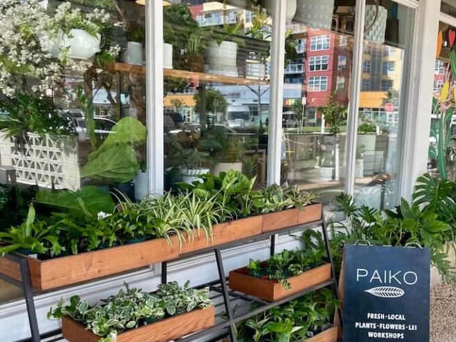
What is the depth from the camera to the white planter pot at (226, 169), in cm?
288.5
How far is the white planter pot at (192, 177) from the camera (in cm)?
263.9
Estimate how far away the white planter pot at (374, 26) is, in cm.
373.0
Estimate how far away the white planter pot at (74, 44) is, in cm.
220.1
